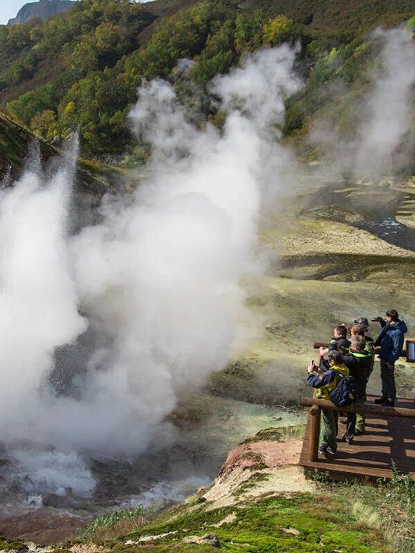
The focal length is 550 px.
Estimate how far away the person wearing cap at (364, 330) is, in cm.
680.1
